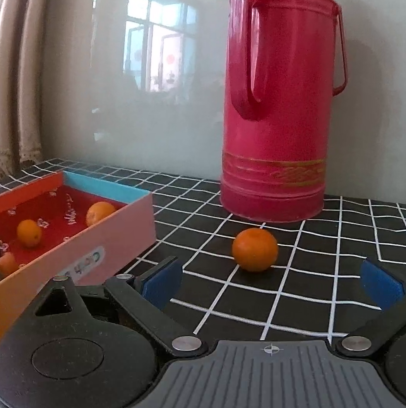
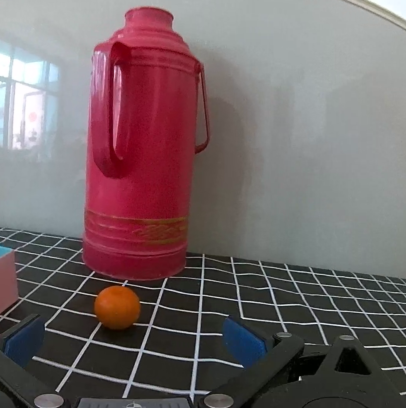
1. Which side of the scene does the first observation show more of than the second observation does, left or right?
left
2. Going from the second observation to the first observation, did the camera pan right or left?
left
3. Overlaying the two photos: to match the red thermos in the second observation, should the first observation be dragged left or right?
left
